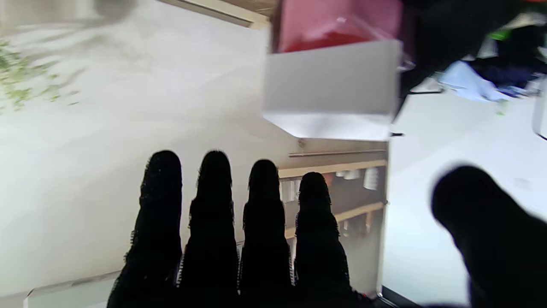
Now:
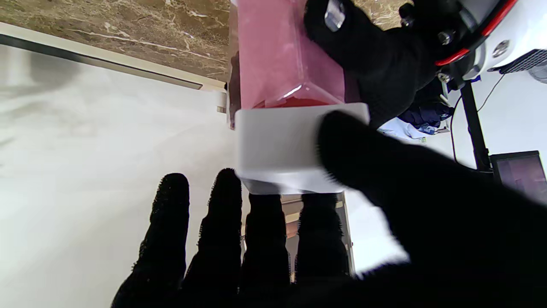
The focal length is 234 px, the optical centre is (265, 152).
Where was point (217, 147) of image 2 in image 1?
[262, 91]
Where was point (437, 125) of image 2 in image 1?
[523, 86]
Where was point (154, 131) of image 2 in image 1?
[203, 70]
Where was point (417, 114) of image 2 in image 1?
[502, 71]
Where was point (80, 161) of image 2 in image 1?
[140, 94]
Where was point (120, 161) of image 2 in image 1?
[173, 97]
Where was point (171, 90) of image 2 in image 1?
[220, 28]
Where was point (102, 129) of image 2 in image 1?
[157, 65]
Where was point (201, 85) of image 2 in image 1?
[250, 23]
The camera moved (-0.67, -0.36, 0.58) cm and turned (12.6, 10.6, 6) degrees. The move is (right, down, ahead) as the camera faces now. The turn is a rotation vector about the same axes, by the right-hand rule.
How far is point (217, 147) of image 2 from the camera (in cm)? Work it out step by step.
Same point in image 1: (262, 91)
Lens distortion: small
Without the rotation = (262, 91) rotated by (-12.6, -10.6, -6) degrees = (215, 146)
Disparity in x = 215 - 217 = -2 px, too small to triangulate
Depth by eye ≈ 71.8 cm
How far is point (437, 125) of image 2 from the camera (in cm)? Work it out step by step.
Same point in image 1: (523, 86)
Lens distortion: too large to triangulate
Depth by eye ≈ 111.6 cm
